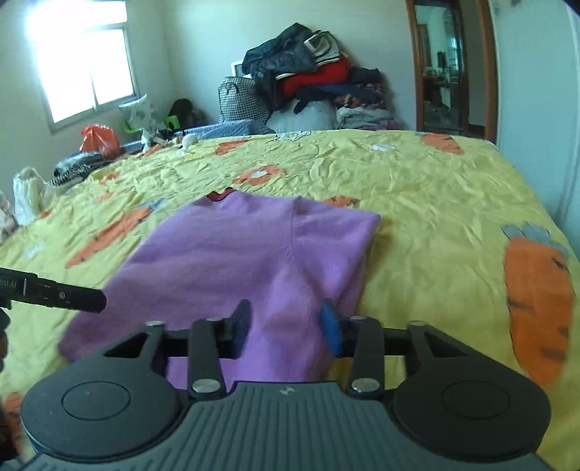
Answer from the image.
Check which of the yellow bed seen at (435, 202) and the purple garment seen at (253, 261) is farther from the camera.
Answer: yellow bed
How far is the spot at pixel (155, 157) from where the picture was taken, in inches? Just the number.
Answer: 33.9
Of the two, the spot at pixel (317, 69) and the spot at pixel (219, 35), which one is farther back?
Answer: spot at pixel (219, 35)
